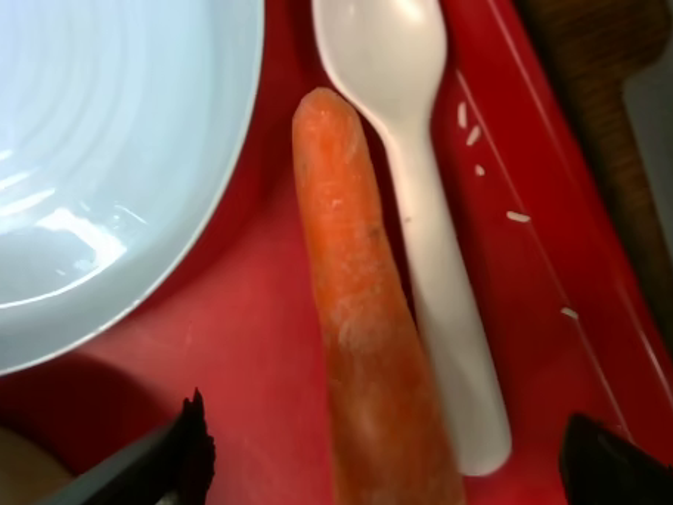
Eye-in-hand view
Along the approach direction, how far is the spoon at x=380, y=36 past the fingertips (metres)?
Roughly 0.065 m.
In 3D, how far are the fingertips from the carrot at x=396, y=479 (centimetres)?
The carrot at x=396, y=479 is 2.5 cm away.
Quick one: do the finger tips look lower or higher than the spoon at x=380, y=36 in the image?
In the image, the finger tips appear lower than the spoon at x=380, y=36.
